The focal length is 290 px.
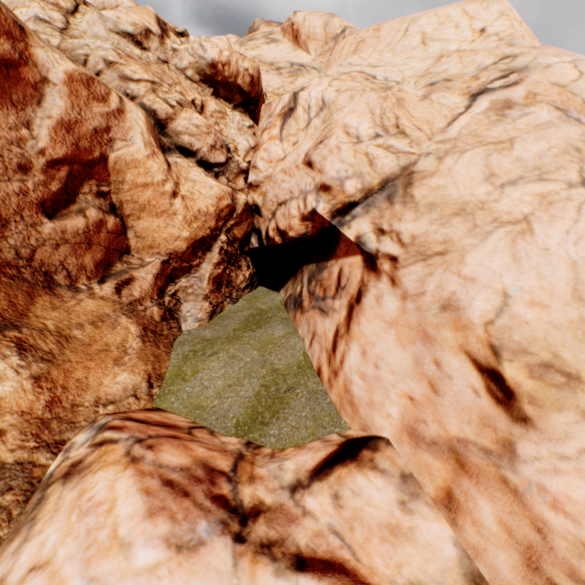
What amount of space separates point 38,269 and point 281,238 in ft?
23.0

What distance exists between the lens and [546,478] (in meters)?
4.23

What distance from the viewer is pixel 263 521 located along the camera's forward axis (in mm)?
5289

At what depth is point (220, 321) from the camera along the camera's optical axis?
1223 centimetres

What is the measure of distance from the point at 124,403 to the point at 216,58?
12240 millimetres

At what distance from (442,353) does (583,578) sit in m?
3.27

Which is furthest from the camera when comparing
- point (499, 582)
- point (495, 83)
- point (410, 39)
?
point (410, 39)

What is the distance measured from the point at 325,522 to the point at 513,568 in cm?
287

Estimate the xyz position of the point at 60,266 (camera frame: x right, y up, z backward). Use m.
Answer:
(-5.82, 0.66, -7.38)

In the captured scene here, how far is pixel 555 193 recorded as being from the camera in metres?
5.94

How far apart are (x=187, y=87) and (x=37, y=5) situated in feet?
14.5

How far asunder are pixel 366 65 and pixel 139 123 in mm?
9615

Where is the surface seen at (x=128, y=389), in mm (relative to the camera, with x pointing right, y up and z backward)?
(-4429, -2620, -7947)

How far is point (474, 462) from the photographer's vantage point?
498 cm

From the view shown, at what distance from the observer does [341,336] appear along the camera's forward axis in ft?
27.3

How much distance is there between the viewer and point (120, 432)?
6333 millimetres

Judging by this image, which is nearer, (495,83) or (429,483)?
(429,483)

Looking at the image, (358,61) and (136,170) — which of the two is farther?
(358,61)

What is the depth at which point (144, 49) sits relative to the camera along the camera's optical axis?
10166 millimetres

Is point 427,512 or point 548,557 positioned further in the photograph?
point 427,512

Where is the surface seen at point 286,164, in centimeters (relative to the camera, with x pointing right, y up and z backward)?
(-21, 448, -1028)

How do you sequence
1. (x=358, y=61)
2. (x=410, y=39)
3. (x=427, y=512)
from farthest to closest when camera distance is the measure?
(x=410, y=39), (x=358, y=61), (x=427, y=512)

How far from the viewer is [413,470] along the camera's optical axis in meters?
5.85
